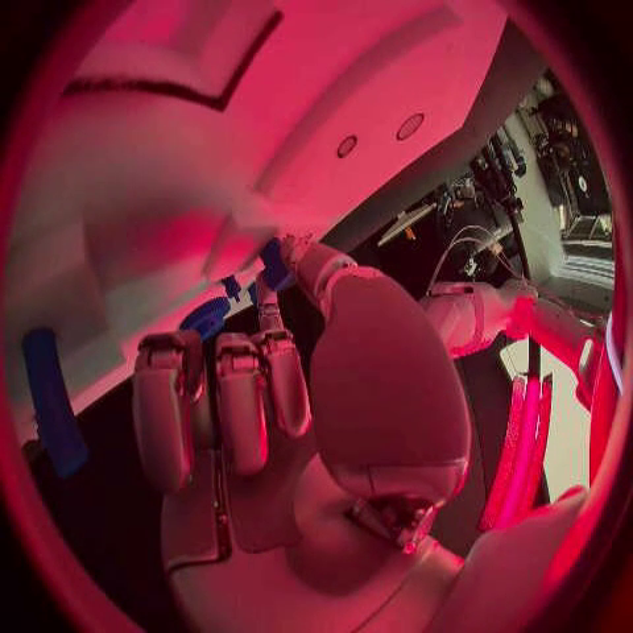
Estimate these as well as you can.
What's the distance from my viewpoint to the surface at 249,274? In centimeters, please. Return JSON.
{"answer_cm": 18.2}
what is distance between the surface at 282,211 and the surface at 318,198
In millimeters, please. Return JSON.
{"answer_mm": 28}
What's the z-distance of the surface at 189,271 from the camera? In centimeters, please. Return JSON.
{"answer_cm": 9.5}
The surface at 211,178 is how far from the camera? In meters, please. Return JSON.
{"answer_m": 0.054}
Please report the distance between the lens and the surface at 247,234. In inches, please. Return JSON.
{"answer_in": 3.9}
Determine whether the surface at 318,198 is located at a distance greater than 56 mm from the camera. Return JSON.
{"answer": true}
